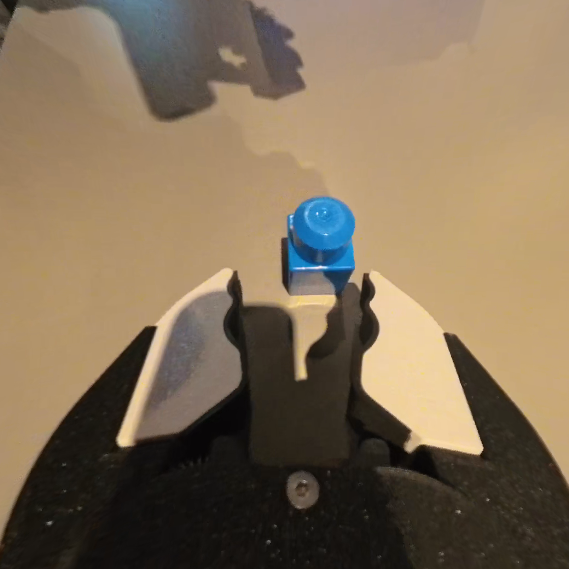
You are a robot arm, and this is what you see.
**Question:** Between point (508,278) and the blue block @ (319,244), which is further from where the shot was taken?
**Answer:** point (508,278)

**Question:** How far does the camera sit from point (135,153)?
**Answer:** approximately 20.6 centimeters

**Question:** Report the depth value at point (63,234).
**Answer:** approximately 18.4 centimeters

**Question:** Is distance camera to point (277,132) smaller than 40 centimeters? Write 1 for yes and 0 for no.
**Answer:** 1

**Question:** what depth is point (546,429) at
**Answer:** approximately 13.9 centimeters

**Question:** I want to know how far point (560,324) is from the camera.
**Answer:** approximately 15.8 centimeters

